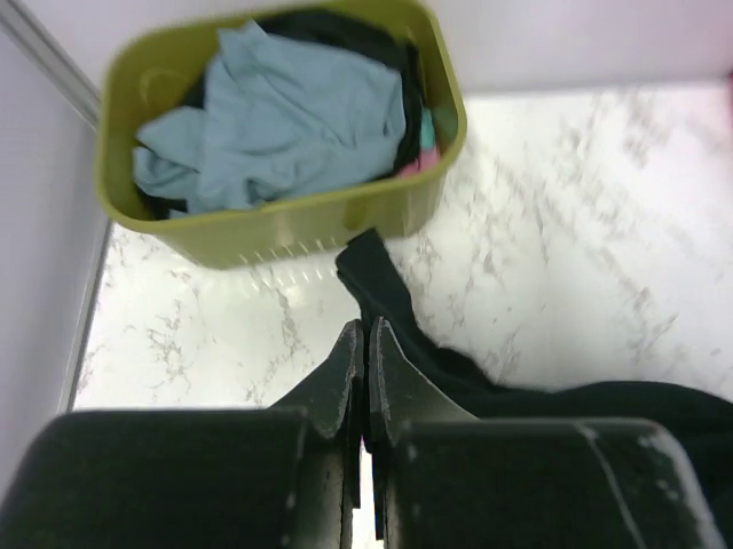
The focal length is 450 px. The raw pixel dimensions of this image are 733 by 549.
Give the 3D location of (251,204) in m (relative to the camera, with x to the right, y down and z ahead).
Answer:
(-0.113, -0.067, 0.417)

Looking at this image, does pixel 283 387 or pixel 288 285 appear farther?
pixel 288 285

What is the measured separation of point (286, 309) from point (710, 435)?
47.5 centimetres

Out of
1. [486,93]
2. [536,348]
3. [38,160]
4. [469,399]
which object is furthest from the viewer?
[486,93]

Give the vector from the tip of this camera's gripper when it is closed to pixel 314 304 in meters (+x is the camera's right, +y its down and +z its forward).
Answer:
(-0.072, 0.017, 0.414)

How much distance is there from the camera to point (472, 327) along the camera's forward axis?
0.54 metres

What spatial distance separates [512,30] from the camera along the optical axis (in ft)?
1.89

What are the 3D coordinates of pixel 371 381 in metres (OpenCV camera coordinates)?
(0.000, 0.022, 0.095)

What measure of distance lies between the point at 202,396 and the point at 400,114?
0.40m

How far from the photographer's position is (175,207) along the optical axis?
0.52 metres

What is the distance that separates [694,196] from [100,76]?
82.7cm

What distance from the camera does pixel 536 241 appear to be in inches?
22.57

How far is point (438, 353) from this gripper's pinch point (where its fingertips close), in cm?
38.7

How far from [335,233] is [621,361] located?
36.1 cm

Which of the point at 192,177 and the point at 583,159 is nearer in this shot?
the point at 192,177

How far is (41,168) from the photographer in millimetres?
570

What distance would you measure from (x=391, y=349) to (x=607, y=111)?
0.67 metres

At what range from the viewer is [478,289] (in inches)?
21.86

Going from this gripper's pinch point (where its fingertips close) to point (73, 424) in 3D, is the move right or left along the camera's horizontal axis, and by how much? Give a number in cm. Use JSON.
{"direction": "left", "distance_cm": 2.1}

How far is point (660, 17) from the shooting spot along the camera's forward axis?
56.0cm

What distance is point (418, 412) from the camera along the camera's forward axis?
0.252 ft

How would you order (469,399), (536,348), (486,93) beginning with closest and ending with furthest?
(469,399) < (536,348) < (486,93)

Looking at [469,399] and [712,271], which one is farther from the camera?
[712,271]

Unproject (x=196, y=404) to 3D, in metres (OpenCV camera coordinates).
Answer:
(-0.209, 0.152, 0.529)

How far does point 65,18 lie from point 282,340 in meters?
0.48

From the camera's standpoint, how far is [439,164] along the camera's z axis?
42.9 centimetres

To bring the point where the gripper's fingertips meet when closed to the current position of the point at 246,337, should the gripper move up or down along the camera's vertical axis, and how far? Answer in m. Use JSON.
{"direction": "down", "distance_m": 0.058}
